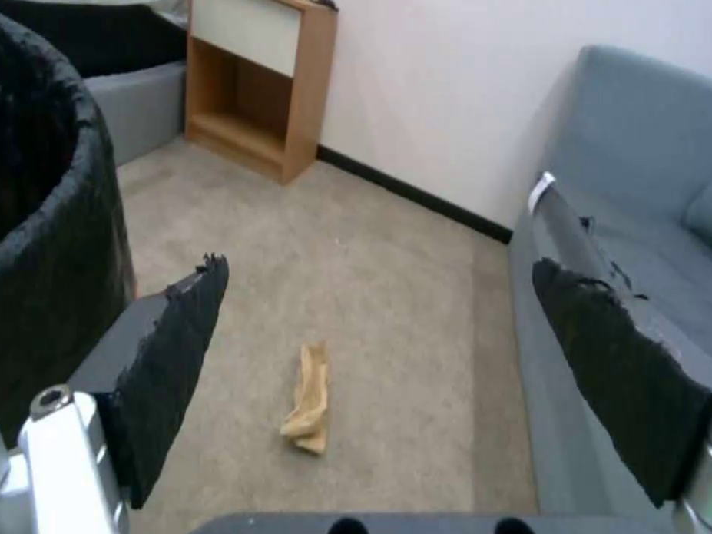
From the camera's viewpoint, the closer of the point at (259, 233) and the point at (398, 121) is the point at (259, 233).
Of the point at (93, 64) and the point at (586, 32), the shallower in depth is the point at (93, 64).
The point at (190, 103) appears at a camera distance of 129.0 cm.
